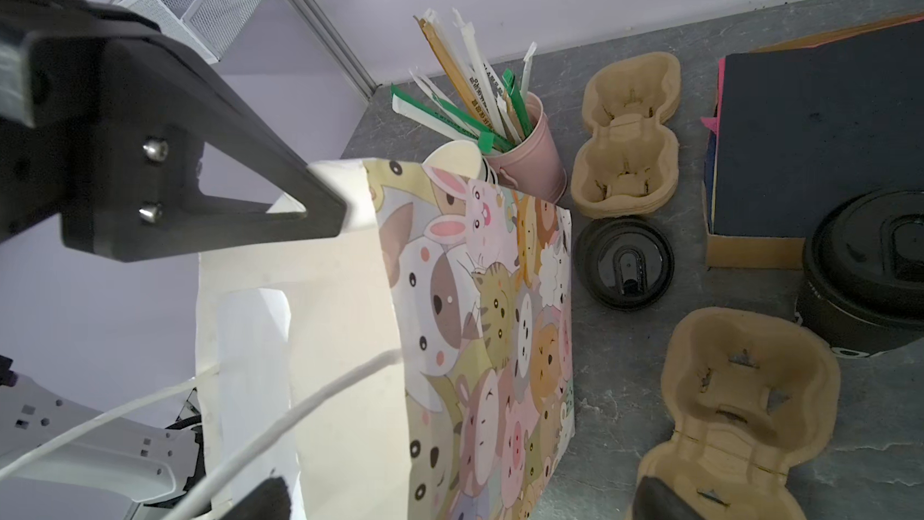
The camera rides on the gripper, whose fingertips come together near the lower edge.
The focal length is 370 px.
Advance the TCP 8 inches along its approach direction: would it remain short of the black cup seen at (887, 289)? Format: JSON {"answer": false}
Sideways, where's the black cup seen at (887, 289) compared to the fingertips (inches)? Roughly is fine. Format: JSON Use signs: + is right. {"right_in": 9}
